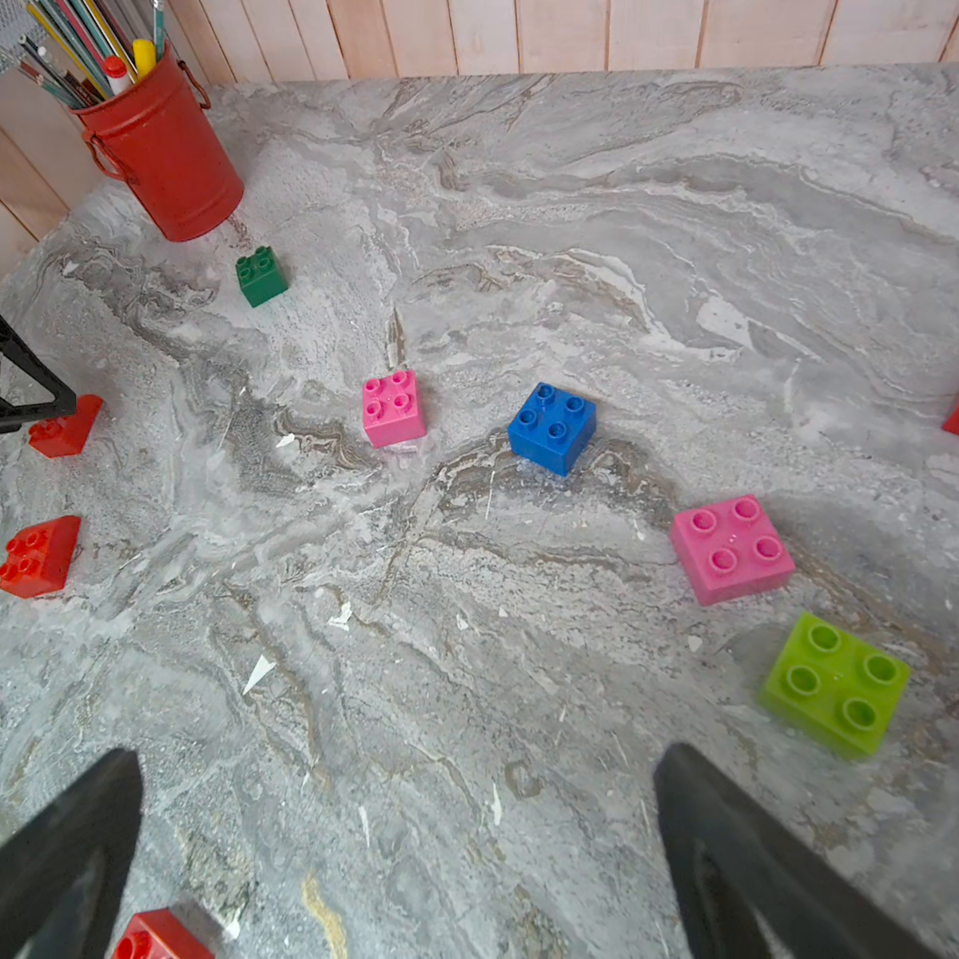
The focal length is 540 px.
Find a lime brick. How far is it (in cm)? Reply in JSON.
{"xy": [835, 684], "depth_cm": 18.2}
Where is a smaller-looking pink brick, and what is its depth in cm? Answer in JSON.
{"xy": [729, 547], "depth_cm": 21.3}
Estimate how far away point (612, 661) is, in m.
0.225
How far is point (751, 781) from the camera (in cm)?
19.2
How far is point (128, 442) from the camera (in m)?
0.396
